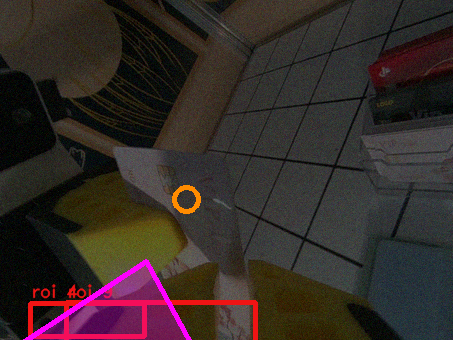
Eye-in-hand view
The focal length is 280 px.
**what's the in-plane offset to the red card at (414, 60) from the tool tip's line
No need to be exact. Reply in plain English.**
161 millimetres right and 52 millimetres up in the end effector's frame.

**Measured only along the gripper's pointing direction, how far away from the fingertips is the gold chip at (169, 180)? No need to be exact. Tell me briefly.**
I'd say 16 millimetres.

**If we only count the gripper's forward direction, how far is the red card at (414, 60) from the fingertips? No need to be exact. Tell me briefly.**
Close to 192 millimetres.

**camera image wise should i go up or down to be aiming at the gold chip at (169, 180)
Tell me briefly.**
Nudge it up.

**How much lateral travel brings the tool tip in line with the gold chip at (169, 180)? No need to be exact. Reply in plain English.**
21 millimetres left to line up with the gold chip at (169, 180).

